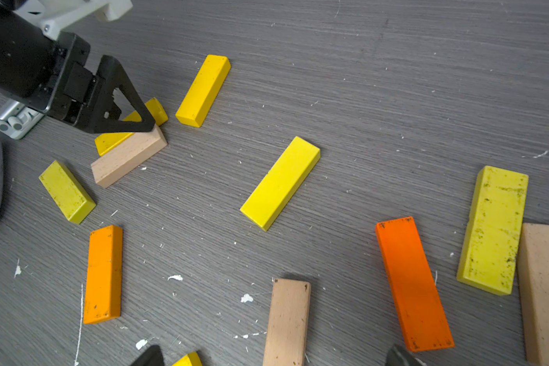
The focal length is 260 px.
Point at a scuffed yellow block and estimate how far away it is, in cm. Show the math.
Location: (73, 201)
Opposite edges: (54, 201), (78, 183)
Size in pixels = sqrt((78 - 54)^2 + (201 - 183)^2) = 30 px
Actual size: about 3.6 cm
Distance = focal length * actual size / size in pixels = 260 * 3.6 / 30 = 31.2 cm
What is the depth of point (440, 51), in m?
0.27
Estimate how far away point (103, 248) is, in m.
0.27
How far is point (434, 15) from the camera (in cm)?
28.8
